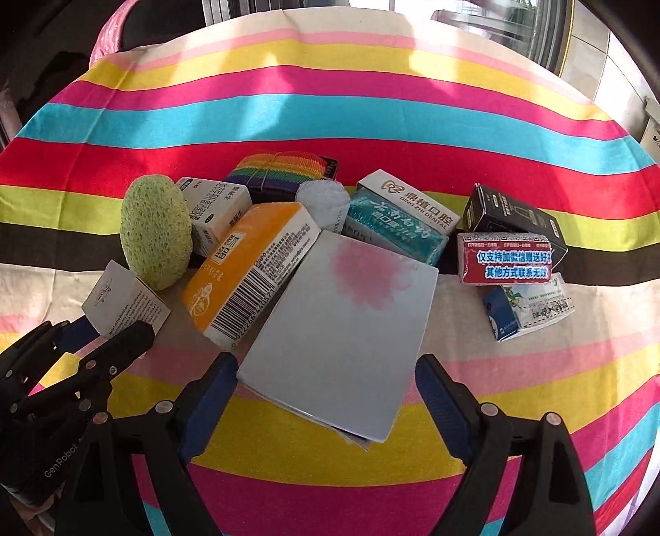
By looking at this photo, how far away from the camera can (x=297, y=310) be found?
0.106 m

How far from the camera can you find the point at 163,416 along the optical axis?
62 mm

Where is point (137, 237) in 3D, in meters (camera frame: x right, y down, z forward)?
(-0.118, -0.030, 0.127)

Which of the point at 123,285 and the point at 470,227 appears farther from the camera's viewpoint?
the point at 470,227

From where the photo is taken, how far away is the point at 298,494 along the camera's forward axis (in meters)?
0.094

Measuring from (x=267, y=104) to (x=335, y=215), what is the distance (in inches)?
6.89

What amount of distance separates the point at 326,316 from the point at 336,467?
0.076m

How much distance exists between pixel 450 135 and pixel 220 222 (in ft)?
0.743

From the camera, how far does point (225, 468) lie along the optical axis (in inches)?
3.91

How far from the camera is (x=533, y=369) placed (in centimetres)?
11.6

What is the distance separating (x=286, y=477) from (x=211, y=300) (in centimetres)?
9.3

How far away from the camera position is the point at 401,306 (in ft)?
0.348

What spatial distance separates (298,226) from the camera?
11.4 centimetres

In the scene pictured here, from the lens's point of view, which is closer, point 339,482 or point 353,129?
point 339,482

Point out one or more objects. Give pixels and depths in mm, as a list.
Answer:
- blue-white pack (528, 307): 113 mm
- black box (507, 215): 132 mm
- striped cloth (330, 111): 209 mm
- white puff (322, 202): 126 mm
- teal toothpaste box (396, 231): 138 mm
- red pack (505, 258): 109 mm

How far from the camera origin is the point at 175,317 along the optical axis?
14.2cm

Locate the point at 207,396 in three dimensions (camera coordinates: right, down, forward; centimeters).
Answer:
(-4.1, 3.9, 7.7)

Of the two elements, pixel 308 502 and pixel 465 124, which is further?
pixel 465 124
